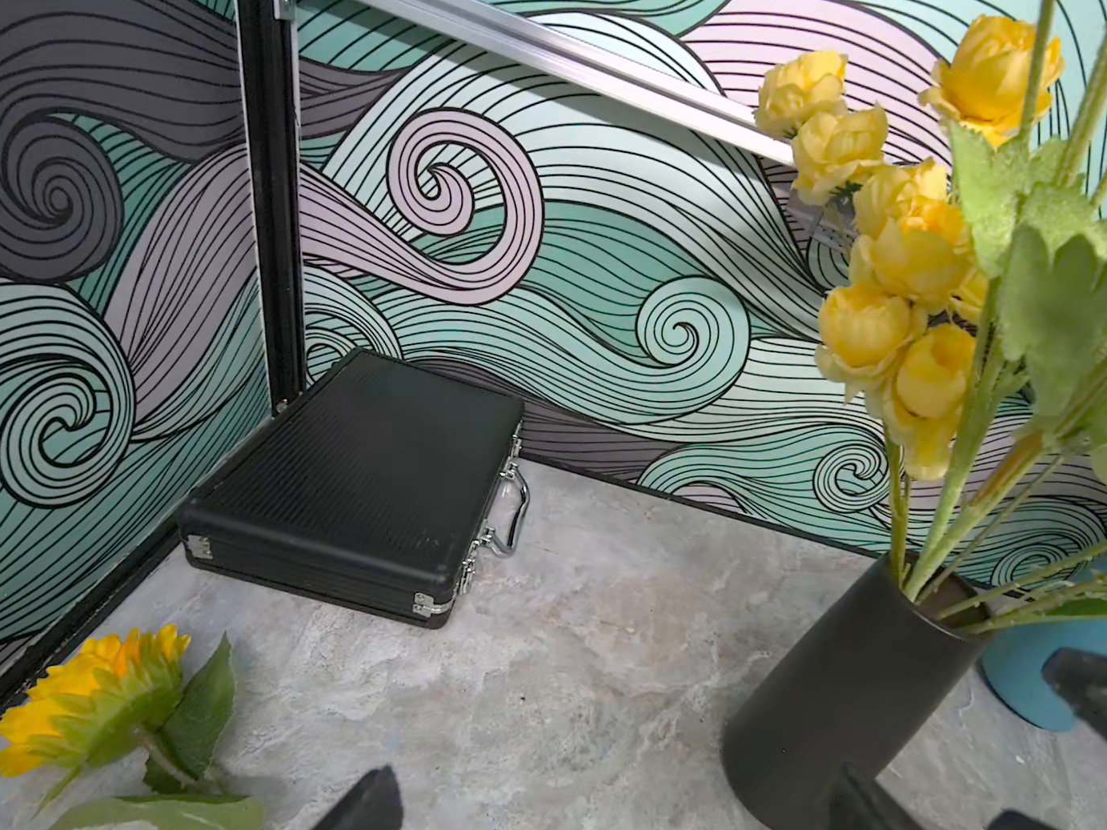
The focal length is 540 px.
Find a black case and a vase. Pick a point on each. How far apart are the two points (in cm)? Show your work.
Black case: pixel (342, 511), depth ≈ 43.9 cm
Vase: pixel (844, 701), depth ≈ 34.8 cm
Difference in the image plane ≈ 38.5 cm
Depth difference = 43.9 − 34.8 = 9.1 cm
Straight-line distance = √(difference in the image plane² + depth difference²) = √(38.5² + 9.1²) = 39.6 cm
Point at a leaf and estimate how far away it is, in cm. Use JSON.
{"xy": [203, 818], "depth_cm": 29.4}
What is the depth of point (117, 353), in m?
0.410
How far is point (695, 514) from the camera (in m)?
0.666
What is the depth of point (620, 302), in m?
0.607
